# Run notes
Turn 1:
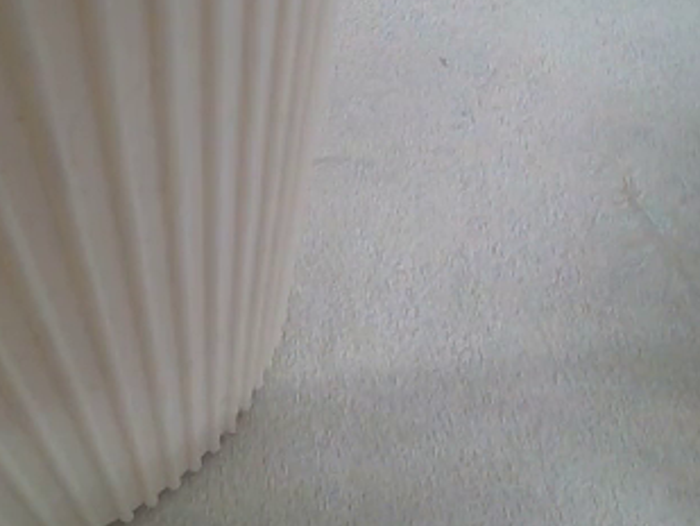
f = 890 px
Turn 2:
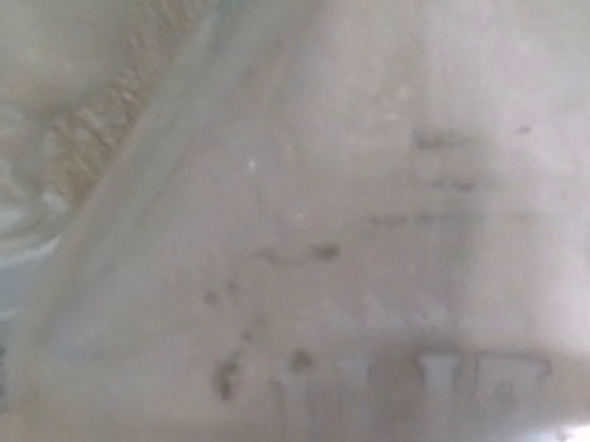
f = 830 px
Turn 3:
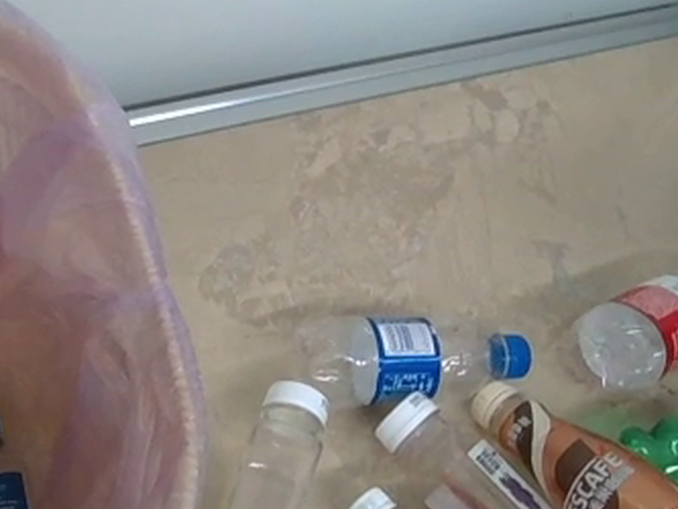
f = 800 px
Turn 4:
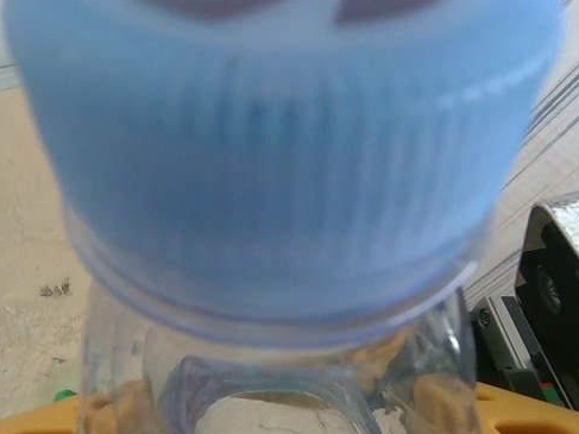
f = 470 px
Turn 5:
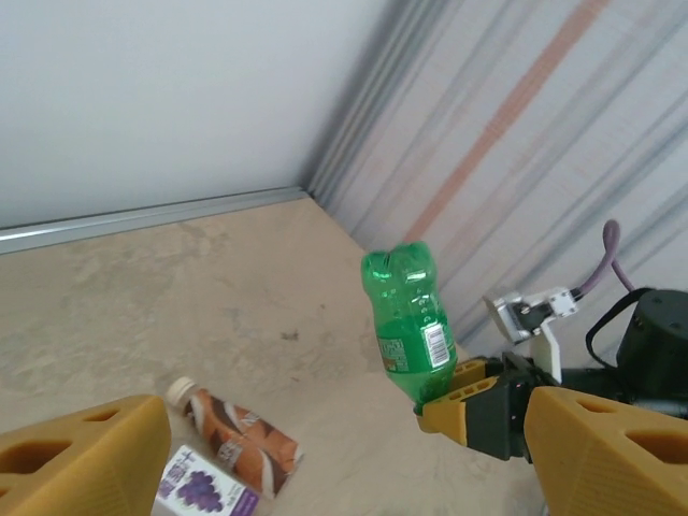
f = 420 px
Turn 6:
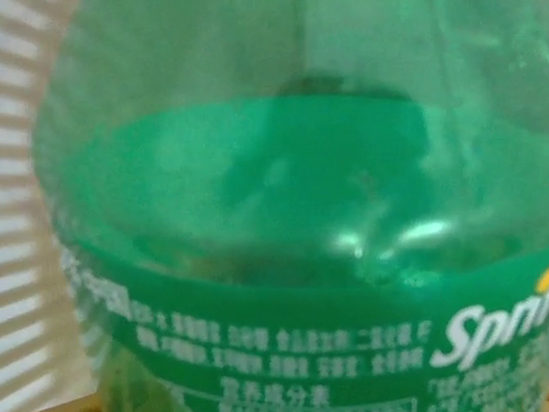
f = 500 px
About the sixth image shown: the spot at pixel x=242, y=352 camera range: 5 cm
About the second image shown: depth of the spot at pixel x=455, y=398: 4 cm
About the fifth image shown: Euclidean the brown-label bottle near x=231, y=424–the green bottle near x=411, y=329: 23 cm
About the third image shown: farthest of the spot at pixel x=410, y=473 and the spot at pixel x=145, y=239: The spot at pixel x=410, y=473
